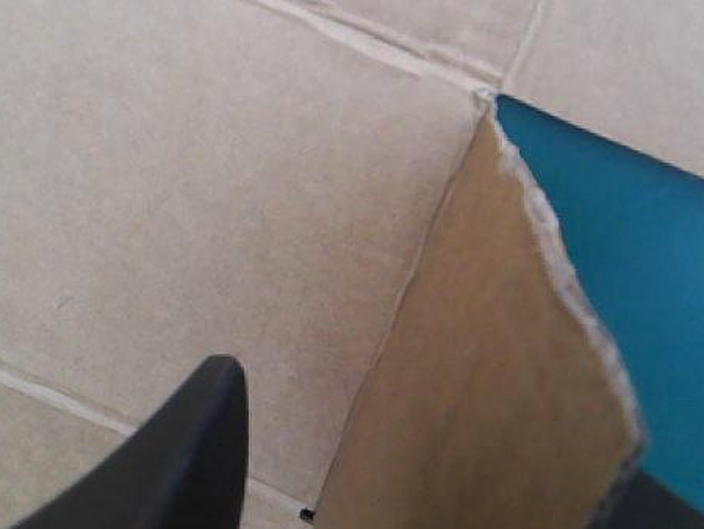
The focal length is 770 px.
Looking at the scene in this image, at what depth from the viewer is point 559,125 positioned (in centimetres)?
14.0

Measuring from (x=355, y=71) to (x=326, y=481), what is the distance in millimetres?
93

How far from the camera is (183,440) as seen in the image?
3.68 inches

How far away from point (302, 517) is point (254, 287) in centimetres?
5.9

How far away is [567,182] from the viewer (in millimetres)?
143

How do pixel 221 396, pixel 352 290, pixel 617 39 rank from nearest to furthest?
pixel 221 396 < pixel 617 39 < pixel 352 290

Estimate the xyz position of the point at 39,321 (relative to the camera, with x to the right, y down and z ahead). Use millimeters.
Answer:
(-71, 13, 178)

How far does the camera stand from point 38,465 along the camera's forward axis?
195mm

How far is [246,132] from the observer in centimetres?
15.1

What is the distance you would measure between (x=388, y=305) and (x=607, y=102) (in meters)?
0.06

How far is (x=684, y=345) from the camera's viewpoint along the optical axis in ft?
0.50

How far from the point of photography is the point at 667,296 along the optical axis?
0.487 ft

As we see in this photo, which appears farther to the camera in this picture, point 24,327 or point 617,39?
point 24,327

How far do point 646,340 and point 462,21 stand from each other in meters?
0.07

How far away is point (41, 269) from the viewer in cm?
17.2

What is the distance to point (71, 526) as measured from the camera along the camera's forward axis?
0.08 metres

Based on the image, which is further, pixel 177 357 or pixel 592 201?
pixel 177 357

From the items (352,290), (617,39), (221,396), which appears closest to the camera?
(221,396)

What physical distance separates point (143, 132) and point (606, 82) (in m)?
0.09

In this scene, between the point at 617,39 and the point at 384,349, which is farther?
the point at 384,349

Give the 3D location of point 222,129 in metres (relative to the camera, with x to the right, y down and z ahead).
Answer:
(-0.026, -0.027, 0.152)

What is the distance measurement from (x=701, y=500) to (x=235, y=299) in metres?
0.10

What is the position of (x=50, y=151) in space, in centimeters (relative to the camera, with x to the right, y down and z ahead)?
(-6.3, -2.4, 16.0)
